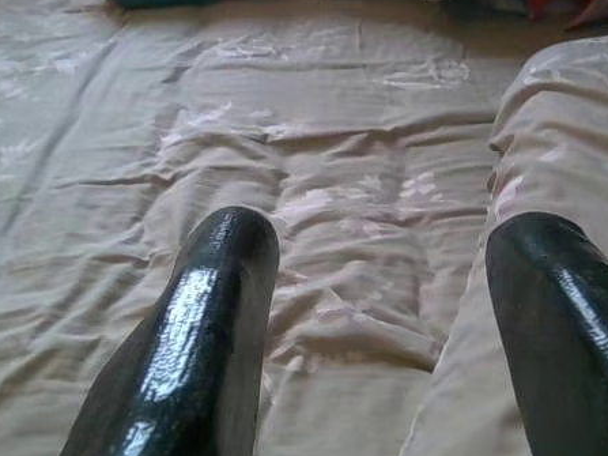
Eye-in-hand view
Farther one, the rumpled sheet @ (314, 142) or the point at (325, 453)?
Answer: the rumpled sheet @ (314, 142)
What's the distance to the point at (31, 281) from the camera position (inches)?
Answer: approx. 21.2 in
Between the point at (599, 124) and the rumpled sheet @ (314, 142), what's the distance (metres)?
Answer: approx. 0.325 m
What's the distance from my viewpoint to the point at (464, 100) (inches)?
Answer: approx. 28.4 in
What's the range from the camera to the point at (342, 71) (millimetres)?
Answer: approx. 799 mm
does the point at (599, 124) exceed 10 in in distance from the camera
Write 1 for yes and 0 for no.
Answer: 1
